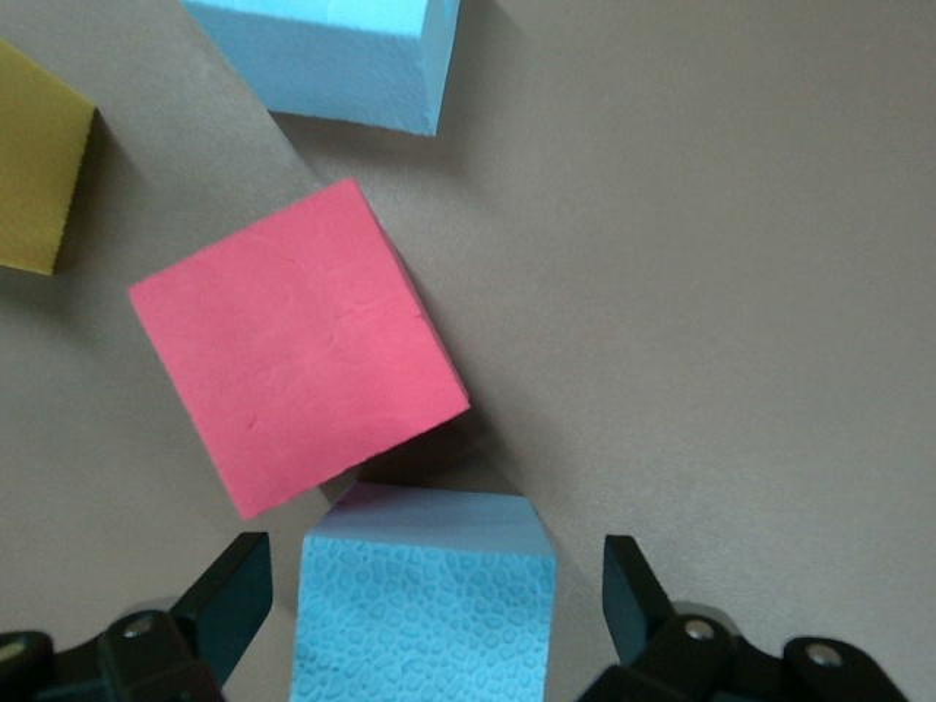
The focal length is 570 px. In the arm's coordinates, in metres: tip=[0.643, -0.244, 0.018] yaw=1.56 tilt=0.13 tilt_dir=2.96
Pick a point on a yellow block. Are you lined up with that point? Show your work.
Yellow block: pixel (47, 117)
Spot straight below the gripper: (437, 571)
Offset right in the image ≈ -0.118 m
Offset up in the image ≈ 0.139 m
Image right, in the arm's axes = (cos(yaw), sin(yaw)) = (cos(1.56), sin(1.56)) = (0.011, 1.000)
Image up, in the arm's axes = (-sin(yaw), cos(yaw)) = (-1.000, 0.011)
Move = offset right × image right + offset up × image up = -0.118 × (0.011, 1.000) + 0.139 × (-1.000, 0.011) = (-0.140, -0.116) m
Target = tip + move = (0.643, -0.244) + (-0.140, -0.116) = (0.503, -0.360) m
Length of the move = √((-0.140)² + (-0.116)²) = 0.182 m
Lined up (within 0.02 m)? 0.182 ≥ 0.02, so no
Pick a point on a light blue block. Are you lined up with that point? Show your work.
Light blue block: pixel (366, 62)
Spot straight below the gripper: (437, 571)
Offset right in the image ≈ -0.015 m
Offset up in the image ≈ 0.140 m
Image right, in the arm's axes = (cos(yaw), sin(yaw)) = (cos(1.56), sin(1.56)) = (0.011, 1.000)
Image up, in the arm's axes = (-sin(yaw), cos(yaw)) = (-1.000, 0.011)
Move = offset right × image right + offset up × image up = -0.015 × (0.011, 1.000) + 0.140 × (-1.000, 0.011) = (-0.140, -0.013) m
Target = tip + move = (0.643, -0.244) + (-0.140, -0.013) = (0.503, -0.257) m
Length of the move = √((-0.140)² + (-0.013)²) = 0.141 m
Lined up (within 0.02 m)? 0.141 ≥ 0.02, so no
